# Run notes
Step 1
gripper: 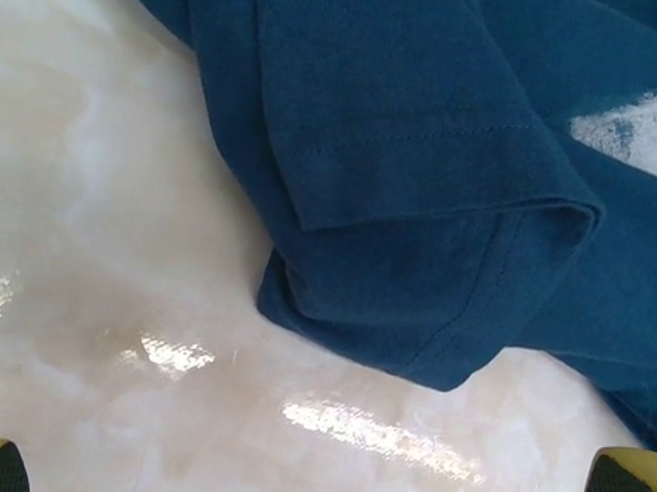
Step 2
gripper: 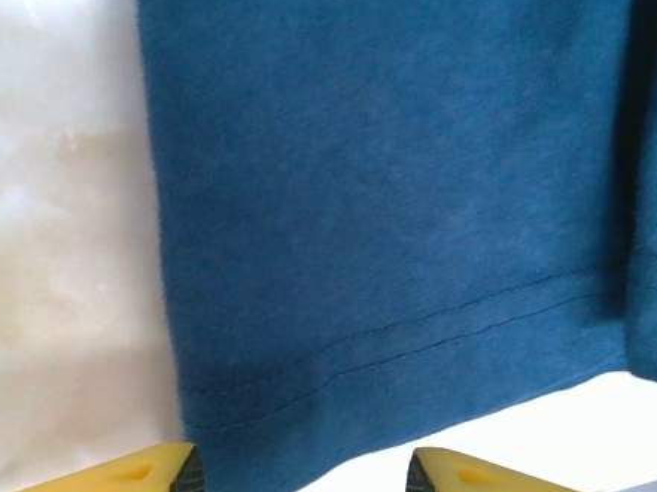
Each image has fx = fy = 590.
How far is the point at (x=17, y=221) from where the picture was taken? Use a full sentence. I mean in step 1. Judging by eye, the point at (x=17, y=221) is 0.149 m from the camera.
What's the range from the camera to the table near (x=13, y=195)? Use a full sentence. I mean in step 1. Along the camera's viewing axis, the table near (x=13, y=195) is 0.150 m out.
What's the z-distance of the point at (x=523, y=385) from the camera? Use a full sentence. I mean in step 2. The distance from the camera to the point at (x=523, y=385) is 0.139 m.
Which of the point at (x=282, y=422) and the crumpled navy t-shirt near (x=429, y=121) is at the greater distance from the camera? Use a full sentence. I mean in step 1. Between the point at (x=282, y=422) and the crumpled navy t-shirt near (x=429, y=121), the object deeper in the scene is the point at (x=282, y=422).
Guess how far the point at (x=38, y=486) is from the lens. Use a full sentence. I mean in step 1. The distance from the camera to the point at (x=38, y=486) comes out to 0.144 m.
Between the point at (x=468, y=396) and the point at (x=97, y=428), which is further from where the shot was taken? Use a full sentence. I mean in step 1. Depth comparison of the point at (x=97, y=428) and the point at (x=468, y=396): the farther is the point at (x=468, y=396).
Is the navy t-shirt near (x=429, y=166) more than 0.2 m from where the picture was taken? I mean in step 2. no
